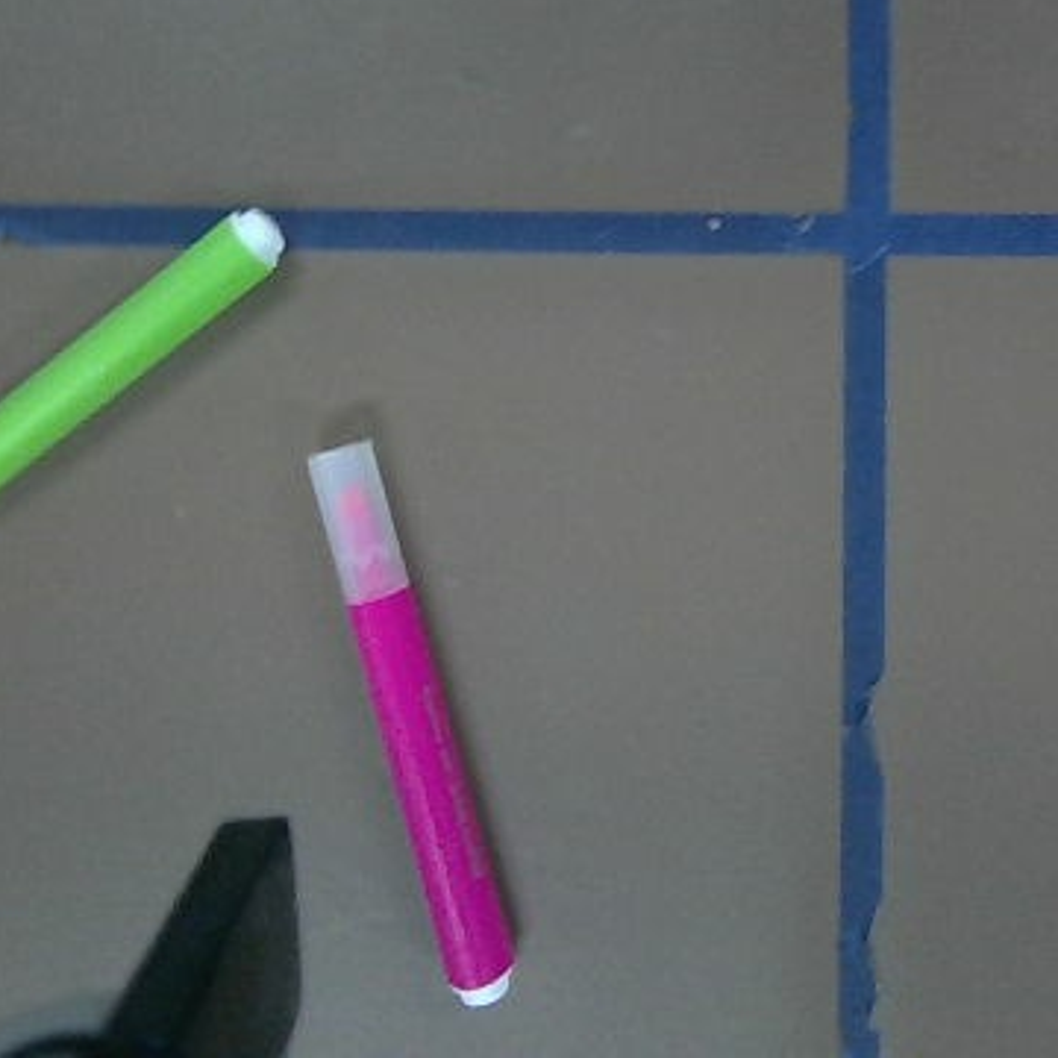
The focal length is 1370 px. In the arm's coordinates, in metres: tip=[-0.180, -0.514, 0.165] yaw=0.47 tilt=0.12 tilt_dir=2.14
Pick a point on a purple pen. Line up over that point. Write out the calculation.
Purple pen: at (380, 603)
Where the gripper would land: (662, 607)
Offset right in the image ~ -0.063 m
Offset up in the image ~ 0.003 m
Image right, in the arm's axes = (cos(yaw), sin(yaw)) = (cos(0.47), sin(0.47)) = (0.892, 0.453)
Image up, in the arm's axes = (-sin(yaw), cos(yaw)) = (-0.453, 0.892)
Move = offset right * image right + offset up * image up = -0.063 * (0.892, 0.453) + 0.003 * (-0.453, 0.892) = (-0.058, -0.026) m
New position = tip + move = (-0.180, -0.514) + (-0.058, -0.026) = (-0.238, -0.540) m
Length of the move = sqrt((-0.058)**2 + (-0.026)**2) = 0.064 m
Lined up before the move (within 0.02 m)? 0.064 >= 0.02, so no
